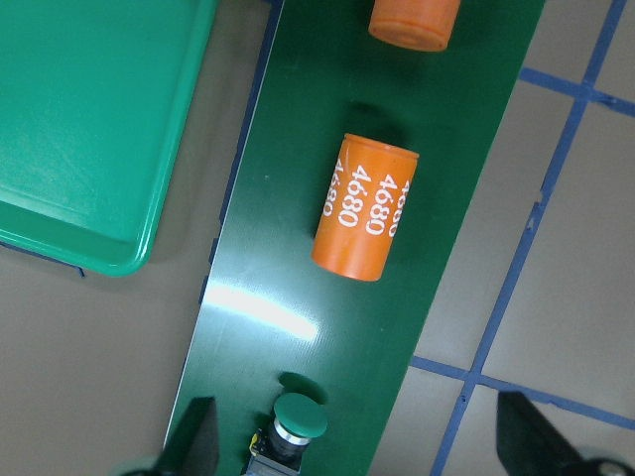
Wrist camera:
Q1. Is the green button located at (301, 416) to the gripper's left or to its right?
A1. Left.

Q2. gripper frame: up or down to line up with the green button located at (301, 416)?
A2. Down.

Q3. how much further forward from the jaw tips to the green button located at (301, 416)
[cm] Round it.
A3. 15 cm.

